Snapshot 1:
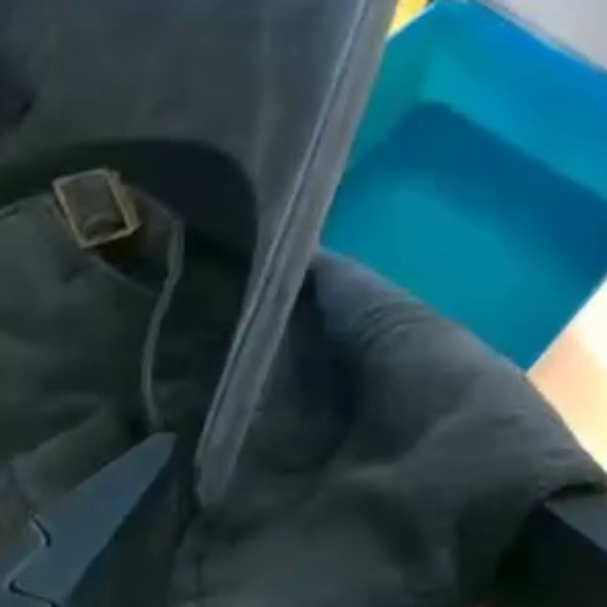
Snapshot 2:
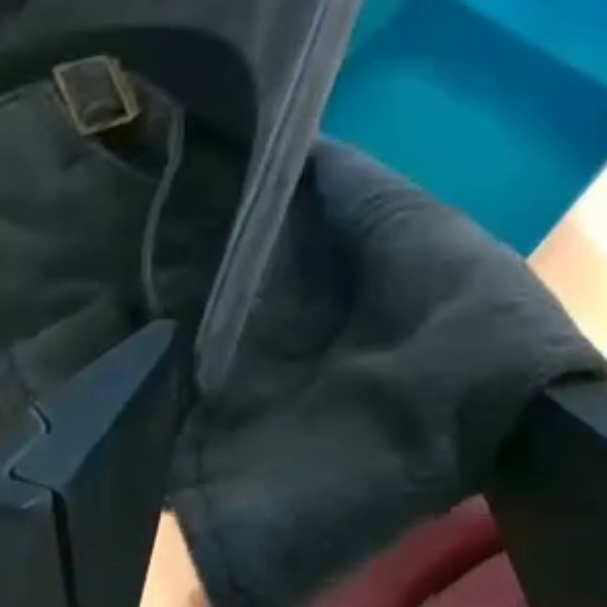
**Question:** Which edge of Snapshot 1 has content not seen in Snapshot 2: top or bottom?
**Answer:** Top.

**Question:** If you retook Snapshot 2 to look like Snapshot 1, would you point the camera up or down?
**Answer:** Up.

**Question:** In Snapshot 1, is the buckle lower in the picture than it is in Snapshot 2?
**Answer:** Yes.

